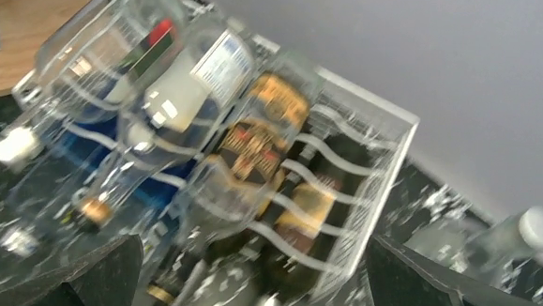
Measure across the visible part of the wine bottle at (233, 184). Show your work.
True span: about 7.0 cm
Opposite edges: (201, 162), (265, 205)
Span in pixels = sqrt((265 - 201)^2 + (205 - 162)^2) = 77 px
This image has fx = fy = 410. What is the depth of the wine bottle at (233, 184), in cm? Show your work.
Depth = focal length * true span / span in pixels = 410 * 7.0 / 77 = 37.3 cm
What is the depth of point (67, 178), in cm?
47.9
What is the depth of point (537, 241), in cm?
30.2
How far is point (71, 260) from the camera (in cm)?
47.7
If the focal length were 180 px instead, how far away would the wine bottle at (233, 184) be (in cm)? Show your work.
Depth = focal length * true span / span in pixels = 180 * 7.0 / 77 = 16.4 cm
